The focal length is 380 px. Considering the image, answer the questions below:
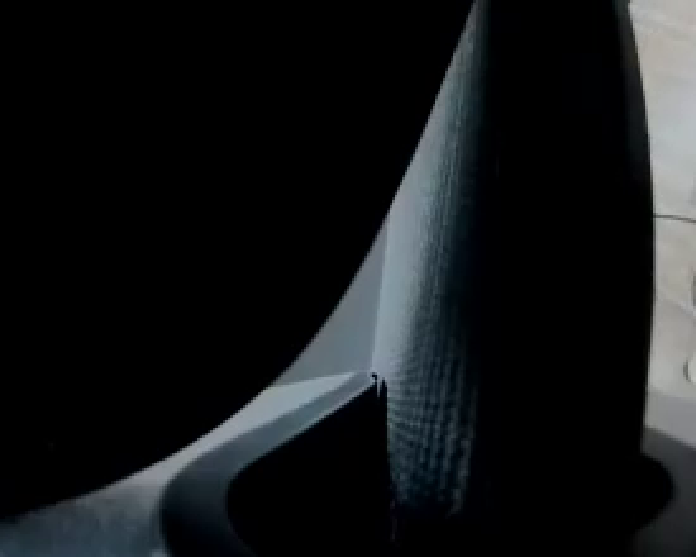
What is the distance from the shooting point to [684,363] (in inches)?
25.73

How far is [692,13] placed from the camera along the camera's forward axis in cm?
71.7

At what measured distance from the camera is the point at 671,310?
69.1 centimetres

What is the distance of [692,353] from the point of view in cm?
64.6

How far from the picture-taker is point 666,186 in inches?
28.90
